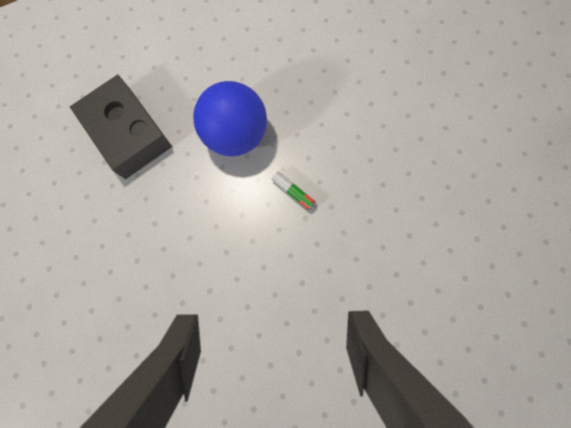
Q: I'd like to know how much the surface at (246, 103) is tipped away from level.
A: roughly 35°
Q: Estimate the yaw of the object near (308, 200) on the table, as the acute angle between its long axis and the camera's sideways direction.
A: roughly 41°
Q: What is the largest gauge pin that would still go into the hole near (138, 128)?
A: roughly 1.6 centimeters
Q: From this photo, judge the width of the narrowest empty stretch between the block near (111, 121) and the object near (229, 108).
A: roughly 3.1 centimeters
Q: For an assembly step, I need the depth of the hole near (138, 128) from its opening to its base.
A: roughly 0.3 centimeters
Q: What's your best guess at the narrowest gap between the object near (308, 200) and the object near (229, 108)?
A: roughly 2.8 centimeters
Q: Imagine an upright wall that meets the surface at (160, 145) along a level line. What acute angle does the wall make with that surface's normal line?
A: roughly 90°
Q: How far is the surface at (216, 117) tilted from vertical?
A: roughly 65°
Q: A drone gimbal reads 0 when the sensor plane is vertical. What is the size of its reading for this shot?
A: roughly 77°
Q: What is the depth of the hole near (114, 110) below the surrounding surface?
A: roughly 0.8 centimeters
